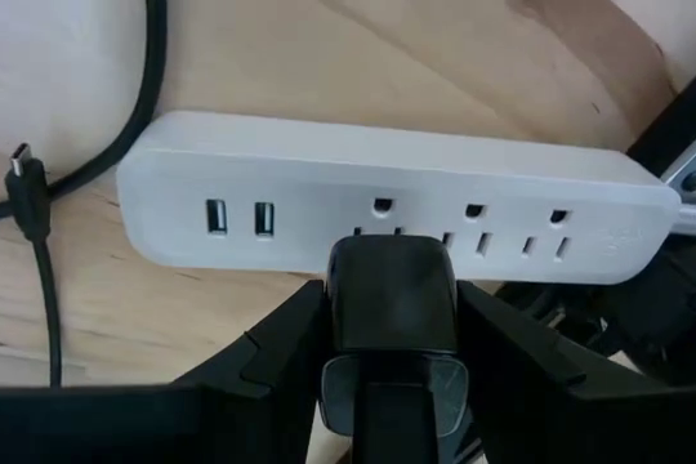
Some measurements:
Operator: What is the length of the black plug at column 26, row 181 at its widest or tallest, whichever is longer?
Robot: 3.2 centimeters
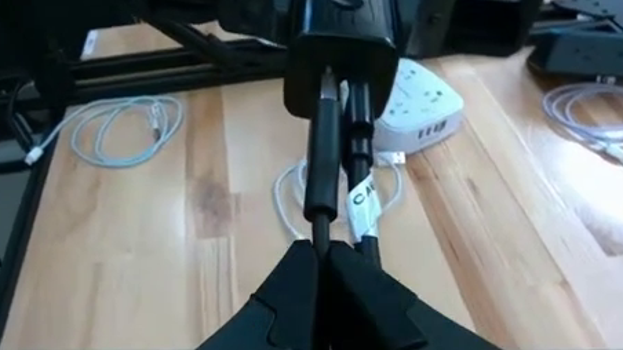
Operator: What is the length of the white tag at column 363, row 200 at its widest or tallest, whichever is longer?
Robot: 1.2 centimeters
